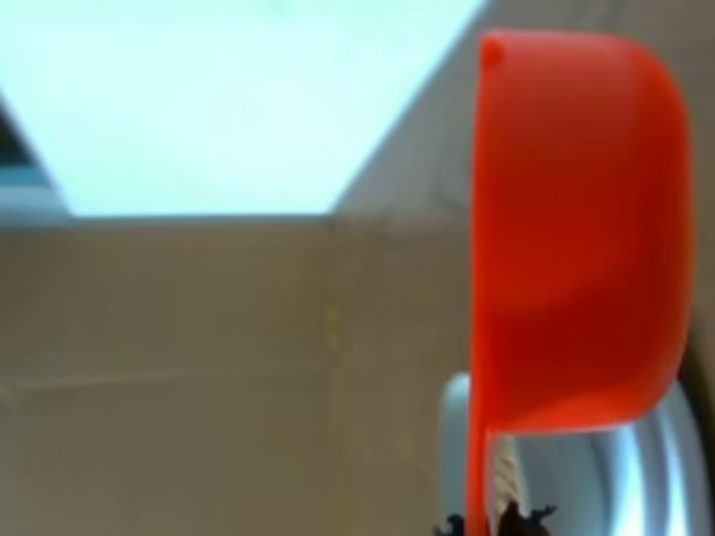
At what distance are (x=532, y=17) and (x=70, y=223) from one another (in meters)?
0.81

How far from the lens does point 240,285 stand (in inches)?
45.28

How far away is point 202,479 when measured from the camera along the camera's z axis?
3.604 feet

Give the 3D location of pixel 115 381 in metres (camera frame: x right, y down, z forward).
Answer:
(-0.321, 0.155, 1.098)

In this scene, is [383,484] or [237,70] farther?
[383,484]

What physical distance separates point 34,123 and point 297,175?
0.30 m

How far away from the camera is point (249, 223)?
116.7 centimetres

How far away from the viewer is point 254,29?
601 millimetres

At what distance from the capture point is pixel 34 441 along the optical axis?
106.9 cm

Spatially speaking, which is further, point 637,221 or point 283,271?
point 283,271

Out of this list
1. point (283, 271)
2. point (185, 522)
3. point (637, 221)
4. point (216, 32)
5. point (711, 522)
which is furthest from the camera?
point (283, 271)

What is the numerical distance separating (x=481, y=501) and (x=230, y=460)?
3.504 feet

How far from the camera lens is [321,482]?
44.51 inches

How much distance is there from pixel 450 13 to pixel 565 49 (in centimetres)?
50.5

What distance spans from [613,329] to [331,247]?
1080mm

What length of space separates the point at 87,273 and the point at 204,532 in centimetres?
38.7

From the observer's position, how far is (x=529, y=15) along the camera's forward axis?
19.05 inches

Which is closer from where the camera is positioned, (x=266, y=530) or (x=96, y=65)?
(x=96, y=65)

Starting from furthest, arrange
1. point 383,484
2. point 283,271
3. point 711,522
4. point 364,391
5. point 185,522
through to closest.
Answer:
point 283,271, point 185,522, point 364,391, point 383,484, point 711,522

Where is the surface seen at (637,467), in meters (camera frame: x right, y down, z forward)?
(0.119, 0.085, 0.314)

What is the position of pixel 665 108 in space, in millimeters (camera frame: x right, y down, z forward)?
(40, -21, 97)

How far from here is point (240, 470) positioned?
111.1 cm

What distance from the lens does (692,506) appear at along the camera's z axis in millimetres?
306
